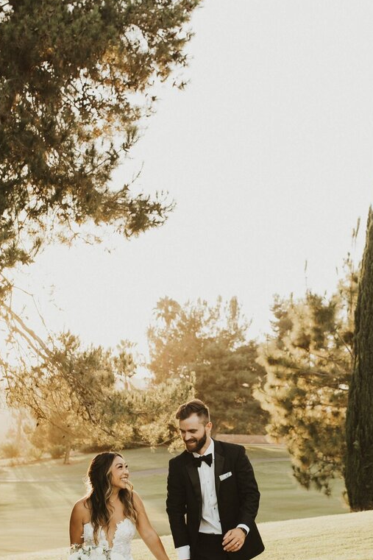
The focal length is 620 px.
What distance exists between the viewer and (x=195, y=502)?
13.2 ft

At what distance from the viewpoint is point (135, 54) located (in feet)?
39.0

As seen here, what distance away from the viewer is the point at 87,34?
10702 millimetres

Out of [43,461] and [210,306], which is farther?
[210,306]

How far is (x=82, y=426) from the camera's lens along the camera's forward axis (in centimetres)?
1120

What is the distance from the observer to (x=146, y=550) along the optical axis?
33.6 feet

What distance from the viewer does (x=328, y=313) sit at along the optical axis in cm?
2138

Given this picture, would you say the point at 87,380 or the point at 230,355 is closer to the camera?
the point at 87,380

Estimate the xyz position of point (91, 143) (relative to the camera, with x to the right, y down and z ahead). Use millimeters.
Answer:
(-1626, -2341, 11174)

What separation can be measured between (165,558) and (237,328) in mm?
47641

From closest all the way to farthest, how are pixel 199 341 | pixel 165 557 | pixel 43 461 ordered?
pixel 165 557
pixel 43 461
pixel 199 341

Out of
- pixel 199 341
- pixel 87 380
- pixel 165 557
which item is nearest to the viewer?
pixel 165 557

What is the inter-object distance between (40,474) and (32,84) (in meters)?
29.5

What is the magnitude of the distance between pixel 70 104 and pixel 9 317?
3.93 metres

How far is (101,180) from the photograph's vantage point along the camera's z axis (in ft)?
35.7

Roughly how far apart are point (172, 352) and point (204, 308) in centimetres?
460

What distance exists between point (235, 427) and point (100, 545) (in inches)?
1606

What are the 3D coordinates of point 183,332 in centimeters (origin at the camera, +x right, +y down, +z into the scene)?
(-23, 445, 5194)

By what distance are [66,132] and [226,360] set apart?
120 ft

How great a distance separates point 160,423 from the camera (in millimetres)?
10434

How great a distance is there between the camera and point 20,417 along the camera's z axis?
43.2 ft

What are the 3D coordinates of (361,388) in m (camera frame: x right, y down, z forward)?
(5.32, 3.31, 18.47)

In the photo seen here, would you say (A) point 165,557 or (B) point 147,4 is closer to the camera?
(A) point 165,557
